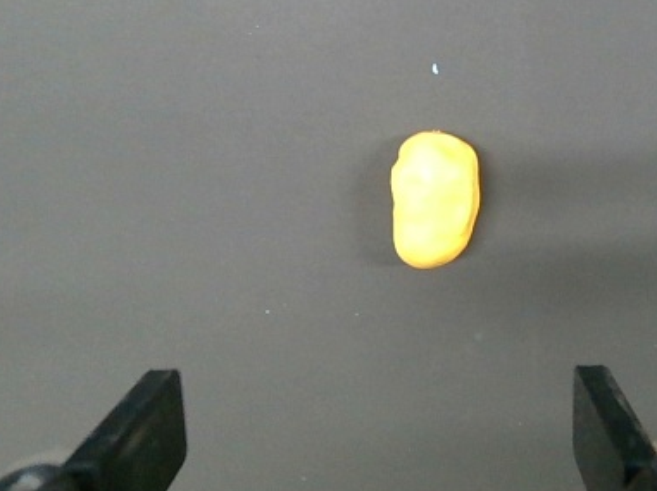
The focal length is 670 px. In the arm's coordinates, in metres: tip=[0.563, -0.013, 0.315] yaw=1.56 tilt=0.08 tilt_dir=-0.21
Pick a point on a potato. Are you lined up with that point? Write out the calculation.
Potato: at (433, 198)
Where the gripper would land: (413, 187)
Gap right in the image ≈ 0.013 m
Gap up in the image ≈ -0.007 m
Image right, in the arm's axes = (cos(yaw), sin(yaw)) = (cos(1.56), sin(1.56)) = (0.011, 1.000)
Image up, in the arm's axes = (-sin(yaw), cos(yaw)) = (-1.000, 0.011)
Move = gap right × image right + gap up × image up = 0.013 × (0.011, 1.000) + (-0.007) × (-1.000, 0.011) = (0.007, 0.013) m
New position = tip + move = (0.563, -0.013) + (0.007, 0.013) = (0.570, 0.000) m
Length of the move = √(0.007² + 0.013²) = 0.015 m
Lined up (within 0.02 m)? 0.015 < 0.02, so yes
